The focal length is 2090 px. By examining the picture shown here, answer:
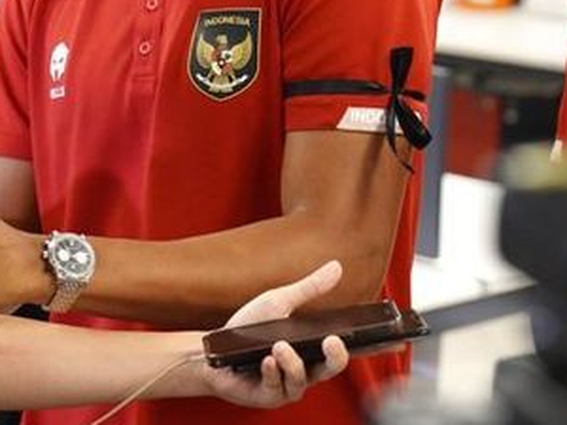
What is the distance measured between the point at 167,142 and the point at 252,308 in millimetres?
195

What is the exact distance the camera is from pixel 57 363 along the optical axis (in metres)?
1.84

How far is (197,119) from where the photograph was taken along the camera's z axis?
1904mm

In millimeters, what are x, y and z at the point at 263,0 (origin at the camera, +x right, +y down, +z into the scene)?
(-18, -193, 1912)

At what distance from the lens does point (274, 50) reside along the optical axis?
1.89 meters

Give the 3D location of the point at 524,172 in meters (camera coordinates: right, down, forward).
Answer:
(0.06, -0.01, 0.54)

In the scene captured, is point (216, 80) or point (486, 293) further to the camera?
point (486, 293)

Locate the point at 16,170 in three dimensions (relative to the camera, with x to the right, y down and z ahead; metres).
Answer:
(-0.27, -0.04, 2.10)

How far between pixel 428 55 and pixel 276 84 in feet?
0.48

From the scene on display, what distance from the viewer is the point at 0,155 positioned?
2.10m

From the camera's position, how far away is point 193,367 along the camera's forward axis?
5.98 feet

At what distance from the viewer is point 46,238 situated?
1.83 m

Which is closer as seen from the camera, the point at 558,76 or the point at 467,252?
the point at 467,252

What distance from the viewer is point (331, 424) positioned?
1961 mm

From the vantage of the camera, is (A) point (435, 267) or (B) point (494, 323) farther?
(A) point (435, 267)

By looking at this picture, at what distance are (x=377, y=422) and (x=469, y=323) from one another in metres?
3.08

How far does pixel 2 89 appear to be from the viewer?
2.10 m

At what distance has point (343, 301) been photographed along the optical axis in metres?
1.87

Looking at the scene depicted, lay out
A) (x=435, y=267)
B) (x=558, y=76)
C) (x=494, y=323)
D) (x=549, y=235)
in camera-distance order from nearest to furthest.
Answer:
(x=549, y=235), (x=494, y=323), (x=435, y=267), (x=558, y=76)

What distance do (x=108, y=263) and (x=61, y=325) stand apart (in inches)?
4.8

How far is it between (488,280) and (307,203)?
2.18 metres

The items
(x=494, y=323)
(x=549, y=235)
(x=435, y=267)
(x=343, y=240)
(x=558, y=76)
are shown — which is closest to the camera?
(x=549, y=235)

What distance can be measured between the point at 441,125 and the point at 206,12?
2.33 metres
